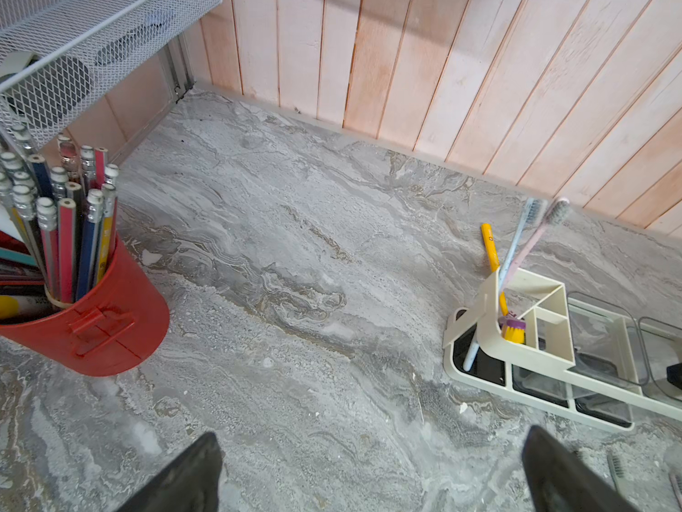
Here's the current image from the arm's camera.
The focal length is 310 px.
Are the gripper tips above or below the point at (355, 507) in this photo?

above

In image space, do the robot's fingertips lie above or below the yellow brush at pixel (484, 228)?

below

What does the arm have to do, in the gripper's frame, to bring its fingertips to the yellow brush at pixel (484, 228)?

right by 17.1 cm, down by 7.2 cm and forward by 37.6 cm

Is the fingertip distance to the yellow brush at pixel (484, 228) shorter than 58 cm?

yes

